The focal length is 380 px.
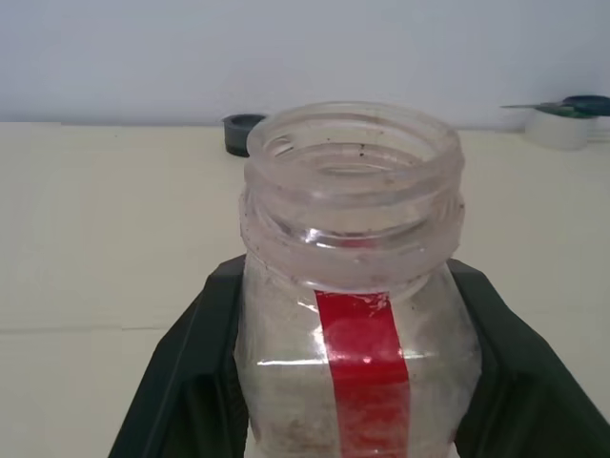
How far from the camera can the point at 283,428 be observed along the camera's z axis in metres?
0.065

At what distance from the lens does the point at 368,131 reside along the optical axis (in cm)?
8.0

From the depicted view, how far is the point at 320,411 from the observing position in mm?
63

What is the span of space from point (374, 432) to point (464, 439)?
18mm

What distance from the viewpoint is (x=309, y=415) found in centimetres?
6.3

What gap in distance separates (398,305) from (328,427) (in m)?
0.024

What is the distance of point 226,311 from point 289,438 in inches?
0.97

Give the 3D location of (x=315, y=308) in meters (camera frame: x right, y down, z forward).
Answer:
(0.001, 0.013, 0.066)

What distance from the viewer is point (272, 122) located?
77mm

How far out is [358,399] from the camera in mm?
61

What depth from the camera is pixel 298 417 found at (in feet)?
0.209

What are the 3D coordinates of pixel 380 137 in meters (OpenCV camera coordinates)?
(0.015, -0.020, 0.080)

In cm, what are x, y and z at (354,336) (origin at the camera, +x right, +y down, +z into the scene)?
(0.7, 1.7, 6.3)

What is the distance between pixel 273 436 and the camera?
67 mm

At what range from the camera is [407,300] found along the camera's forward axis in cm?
6.8

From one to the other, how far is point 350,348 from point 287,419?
0.017 metres
